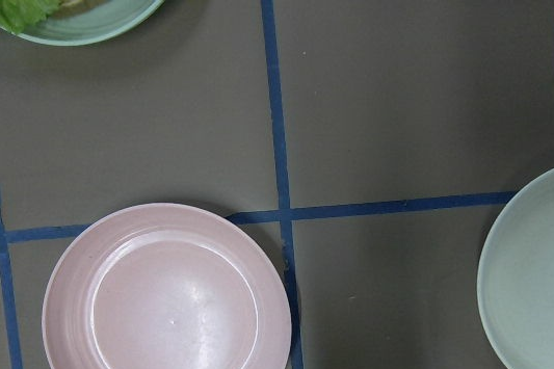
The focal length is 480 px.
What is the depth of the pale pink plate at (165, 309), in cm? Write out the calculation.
Actual span ≈ 20.2 cm
Edges: (45, 343), (287, 304)
Span in the image = √((287 - 45)² + (343 - 304)²) = 245 px
Depth = focal length · actual span / span in the image = 480 · 20.2 / 245 = 39.6 cm
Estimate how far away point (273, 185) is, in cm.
40.5
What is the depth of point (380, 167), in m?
0.403
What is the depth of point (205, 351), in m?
0.416
